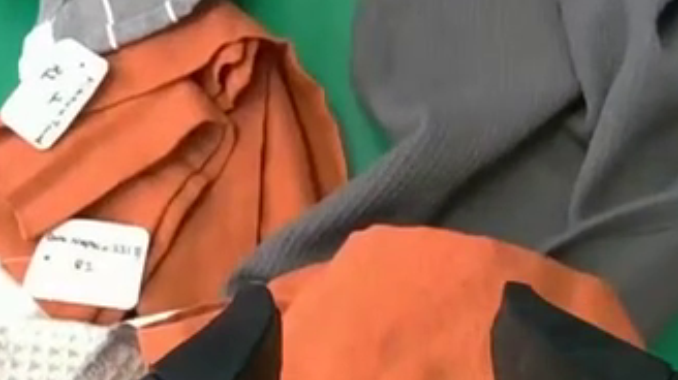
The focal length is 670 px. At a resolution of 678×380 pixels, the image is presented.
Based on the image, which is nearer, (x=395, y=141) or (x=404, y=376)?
(x=404, y=376)

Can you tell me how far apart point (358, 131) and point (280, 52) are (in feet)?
0.167

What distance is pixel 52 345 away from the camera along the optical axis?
0.264 meters

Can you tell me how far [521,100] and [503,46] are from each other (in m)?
0.038

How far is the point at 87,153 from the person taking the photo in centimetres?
29.6

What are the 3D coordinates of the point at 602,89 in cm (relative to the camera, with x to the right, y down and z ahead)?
(10.7, -4.1, 27.5)

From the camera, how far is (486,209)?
277mm

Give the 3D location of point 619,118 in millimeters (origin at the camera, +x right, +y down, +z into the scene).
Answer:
(105, -27, 253)

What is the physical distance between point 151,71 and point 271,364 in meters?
0.242

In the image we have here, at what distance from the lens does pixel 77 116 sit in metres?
0.302

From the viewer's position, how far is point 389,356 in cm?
18.8

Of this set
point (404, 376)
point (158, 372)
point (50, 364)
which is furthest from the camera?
point (50, 364)

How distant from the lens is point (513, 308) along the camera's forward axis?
0.314 ft

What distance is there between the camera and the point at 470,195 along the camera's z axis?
0.278m

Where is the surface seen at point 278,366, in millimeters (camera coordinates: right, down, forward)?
(-9, 25, 94)

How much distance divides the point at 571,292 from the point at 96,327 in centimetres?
18.5

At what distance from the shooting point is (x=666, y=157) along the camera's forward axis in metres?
0.262

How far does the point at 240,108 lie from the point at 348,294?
132mm

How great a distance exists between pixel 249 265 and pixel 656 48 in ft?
0.576

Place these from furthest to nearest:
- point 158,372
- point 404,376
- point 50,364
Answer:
point 50,364 → point 404,376 → point 158,372

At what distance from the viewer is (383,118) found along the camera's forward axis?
0.953 feet

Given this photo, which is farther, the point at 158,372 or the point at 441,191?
the point at 441,191
